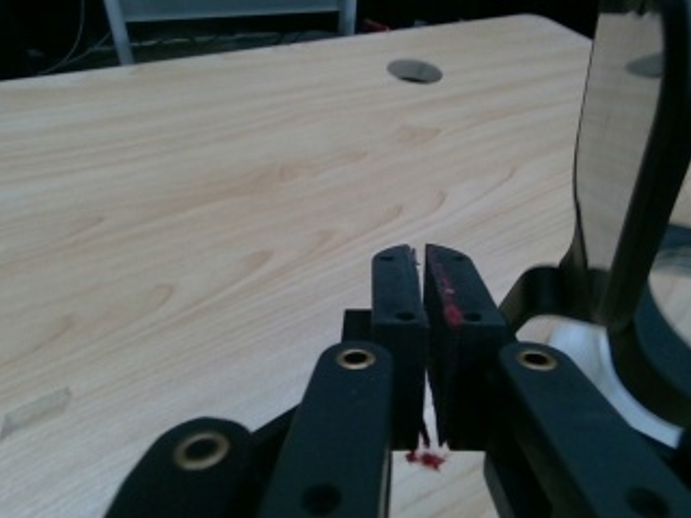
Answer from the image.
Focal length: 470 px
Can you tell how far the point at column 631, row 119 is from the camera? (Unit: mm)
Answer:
About 91 mm
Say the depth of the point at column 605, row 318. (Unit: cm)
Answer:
About 10.7 cm
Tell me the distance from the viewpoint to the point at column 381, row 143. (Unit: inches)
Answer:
About 12.8 in
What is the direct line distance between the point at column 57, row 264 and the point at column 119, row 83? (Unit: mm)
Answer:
About 184 mm
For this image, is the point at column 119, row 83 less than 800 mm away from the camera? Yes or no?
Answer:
Yes
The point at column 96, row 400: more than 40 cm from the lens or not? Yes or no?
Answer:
No
